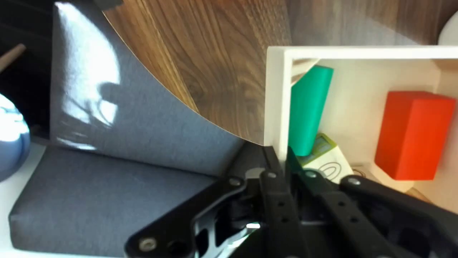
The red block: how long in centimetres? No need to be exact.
7 cm
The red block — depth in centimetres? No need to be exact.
19 cm
